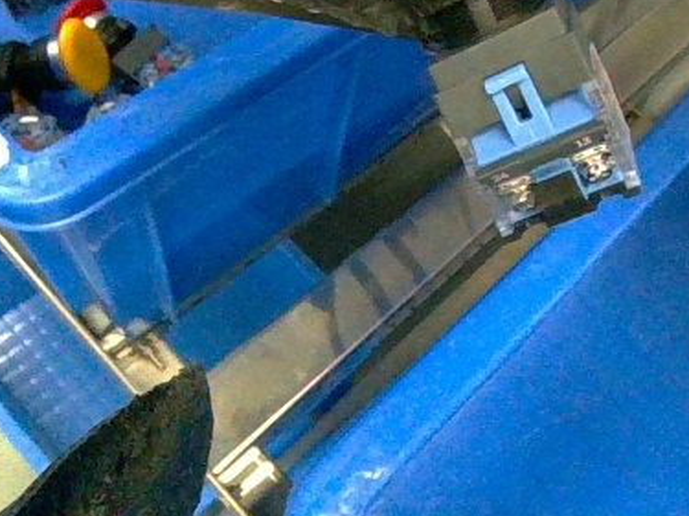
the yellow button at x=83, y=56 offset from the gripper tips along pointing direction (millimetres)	301
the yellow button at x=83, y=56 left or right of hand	left
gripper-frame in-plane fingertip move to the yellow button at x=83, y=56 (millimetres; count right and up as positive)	[-198, -42]
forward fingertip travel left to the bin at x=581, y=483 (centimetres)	17.7
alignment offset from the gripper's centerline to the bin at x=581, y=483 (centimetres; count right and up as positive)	[6.1, -22.3]
